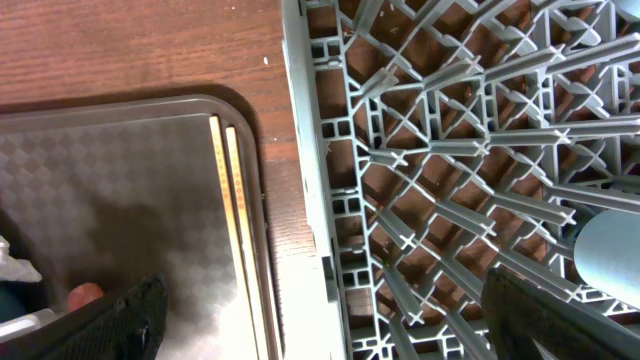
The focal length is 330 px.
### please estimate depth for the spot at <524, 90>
It's about 0.28 metres away.

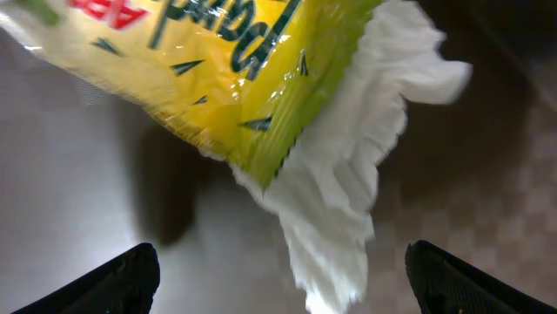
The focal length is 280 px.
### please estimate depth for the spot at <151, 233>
It's about 0.10 metres away.

